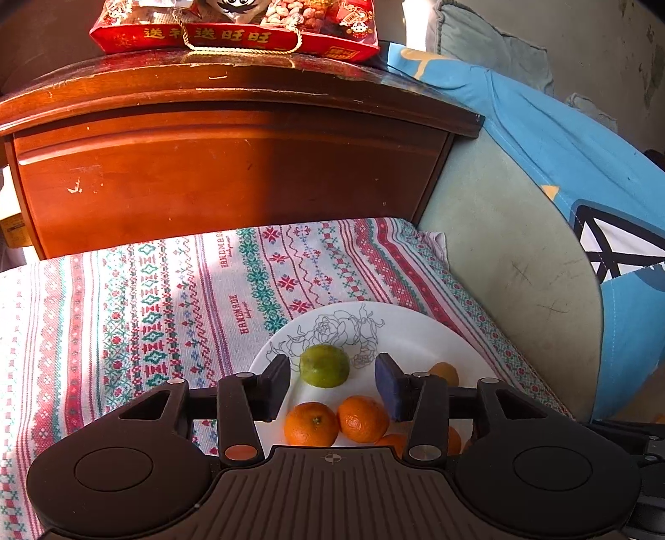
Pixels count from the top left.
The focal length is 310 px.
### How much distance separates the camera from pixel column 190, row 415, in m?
I'd estimate 0.085 meters.

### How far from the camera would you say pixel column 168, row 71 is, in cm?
Roughly 16.3 centimeters.

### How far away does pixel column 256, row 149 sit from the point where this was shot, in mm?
About 250 millimeters.

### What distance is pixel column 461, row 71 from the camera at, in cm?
30.7 centimeters, roughly.

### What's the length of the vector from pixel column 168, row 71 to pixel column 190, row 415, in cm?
Estimated: 21.1 centimeters.

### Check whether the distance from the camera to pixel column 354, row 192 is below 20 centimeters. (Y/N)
N

